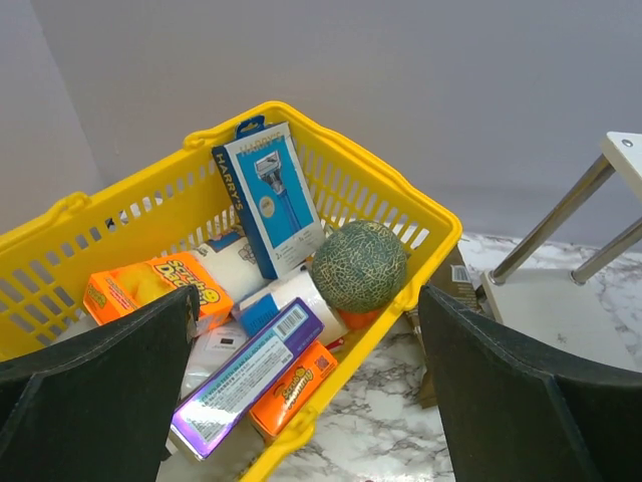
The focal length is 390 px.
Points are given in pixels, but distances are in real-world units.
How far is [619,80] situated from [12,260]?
77.7 centimetres

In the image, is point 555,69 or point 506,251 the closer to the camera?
point 555,69

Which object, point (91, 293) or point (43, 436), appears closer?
point (43, 436)

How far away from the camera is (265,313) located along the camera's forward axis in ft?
1.60

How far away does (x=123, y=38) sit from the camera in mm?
503

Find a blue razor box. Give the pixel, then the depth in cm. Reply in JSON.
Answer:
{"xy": [269, 196], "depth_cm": 52.8}

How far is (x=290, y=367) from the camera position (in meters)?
0.41

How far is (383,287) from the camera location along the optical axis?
1.513 ft

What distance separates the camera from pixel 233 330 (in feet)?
1.69

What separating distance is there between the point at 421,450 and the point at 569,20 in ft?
1.95

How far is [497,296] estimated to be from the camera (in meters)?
0.63

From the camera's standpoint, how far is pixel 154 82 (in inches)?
21.77

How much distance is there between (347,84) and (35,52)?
1.301ft

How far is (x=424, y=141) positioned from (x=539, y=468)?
0.61 m

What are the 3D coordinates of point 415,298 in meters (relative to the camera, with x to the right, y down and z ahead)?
(0.091, 0.052, 0.388)

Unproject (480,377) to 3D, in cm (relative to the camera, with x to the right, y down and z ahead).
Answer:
(3.7, 3.1, 9.2)

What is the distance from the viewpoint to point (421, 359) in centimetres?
61.7

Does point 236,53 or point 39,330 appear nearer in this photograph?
point 39,330

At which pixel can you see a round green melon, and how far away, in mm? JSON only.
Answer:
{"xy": [358, 263], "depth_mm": 455}
